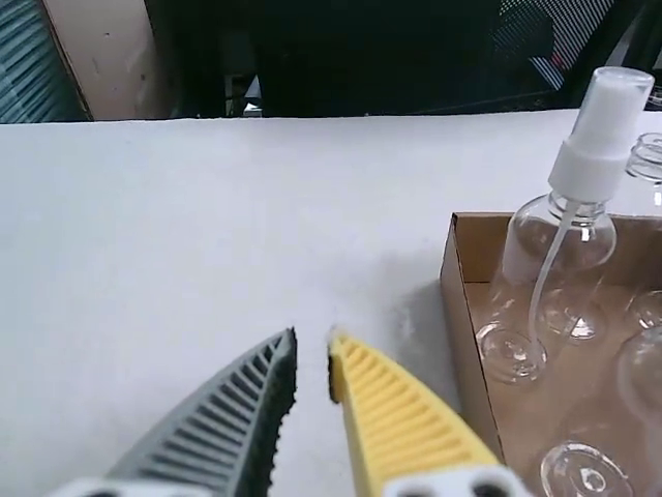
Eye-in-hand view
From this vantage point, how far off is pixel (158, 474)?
roughly 80 millimetres

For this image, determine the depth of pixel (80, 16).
roughly 1657 millimetres

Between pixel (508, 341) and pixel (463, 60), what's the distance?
roughly 517 millimetres

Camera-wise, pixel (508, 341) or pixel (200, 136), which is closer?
pixel (508, 341)

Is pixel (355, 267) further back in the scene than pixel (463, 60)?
no

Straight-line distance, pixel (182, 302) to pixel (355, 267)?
roughly 132 millimetres

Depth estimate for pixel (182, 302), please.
roughly 344 millimetres

